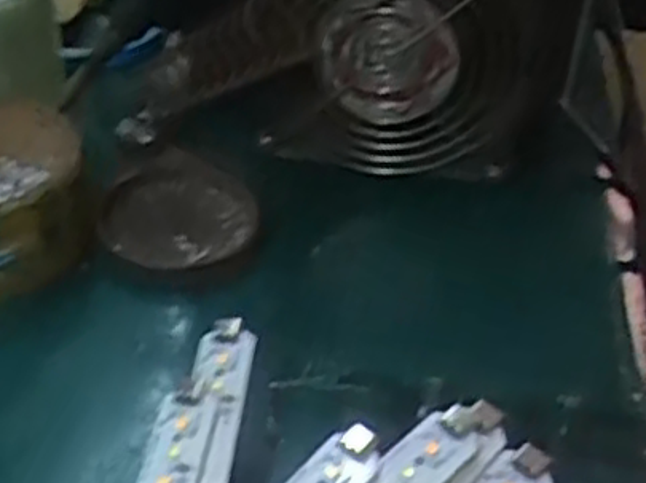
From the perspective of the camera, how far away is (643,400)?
335 millimetres

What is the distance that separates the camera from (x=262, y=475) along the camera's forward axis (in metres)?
0.32

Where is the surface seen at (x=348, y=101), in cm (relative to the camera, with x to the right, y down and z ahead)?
(1.0, -5.8, 40.4)

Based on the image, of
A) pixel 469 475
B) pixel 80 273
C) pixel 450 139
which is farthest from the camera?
pixel 450 139

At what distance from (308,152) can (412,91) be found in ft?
0.18

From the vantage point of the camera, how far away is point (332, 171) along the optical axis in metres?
0.43

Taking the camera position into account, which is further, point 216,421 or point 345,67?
point 345,67

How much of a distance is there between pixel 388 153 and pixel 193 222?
0.09m

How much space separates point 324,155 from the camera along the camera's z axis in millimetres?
424

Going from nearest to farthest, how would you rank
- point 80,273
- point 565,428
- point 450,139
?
1. point 565,428
2. point 80,273
3. point 450,139

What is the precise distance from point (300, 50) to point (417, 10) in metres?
0.05

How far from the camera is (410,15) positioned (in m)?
0.38

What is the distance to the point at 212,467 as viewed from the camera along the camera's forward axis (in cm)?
27.7

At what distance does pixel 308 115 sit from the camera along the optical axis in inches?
16.22

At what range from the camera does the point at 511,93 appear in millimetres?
410

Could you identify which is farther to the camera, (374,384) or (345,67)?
(345,67)

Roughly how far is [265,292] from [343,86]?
9.1cm

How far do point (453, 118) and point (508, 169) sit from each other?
32 millimetres

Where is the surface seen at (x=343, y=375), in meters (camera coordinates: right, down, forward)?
(0.007, 0.048, 0.346)

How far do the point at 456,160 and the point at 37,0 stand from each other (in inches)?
7.84

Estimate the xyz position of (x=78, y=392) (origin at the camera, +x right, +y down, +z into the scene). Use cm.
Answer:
(-8.4, 5.2, 33.0)

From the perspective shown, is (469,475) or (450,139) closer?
(469,475)

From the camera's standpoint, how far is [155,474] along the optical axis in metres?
0.27
